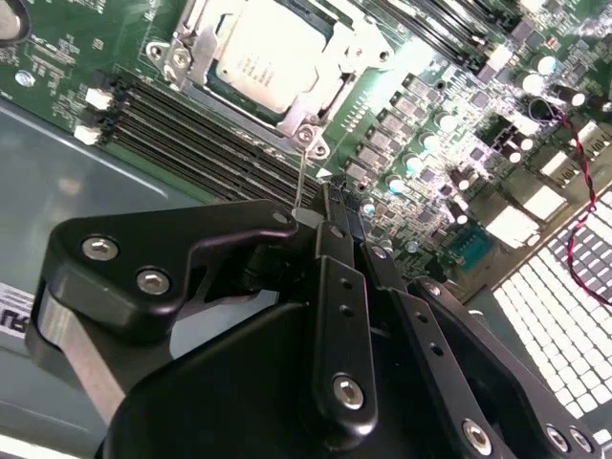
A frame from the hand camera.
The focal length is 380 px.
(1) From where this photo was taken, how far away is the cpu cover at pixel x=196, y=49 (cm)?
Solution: Approximately 17.4 centimetres.
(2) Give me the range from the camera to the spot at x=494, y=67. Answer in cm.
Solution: Approximately 16.6 centimetres.
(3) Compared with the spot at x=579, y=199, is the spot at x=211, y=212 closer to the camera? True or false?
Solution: True.
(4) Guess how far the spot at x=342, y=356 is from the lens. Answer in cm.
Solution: Approximately 7.2 centimetres.
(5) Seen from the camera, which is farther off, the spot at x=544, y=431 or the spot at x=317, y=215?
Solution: The spot at x=317, y=215.
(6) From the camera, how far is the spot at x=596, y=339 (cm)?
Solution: Approximately 14.9 centimetres.
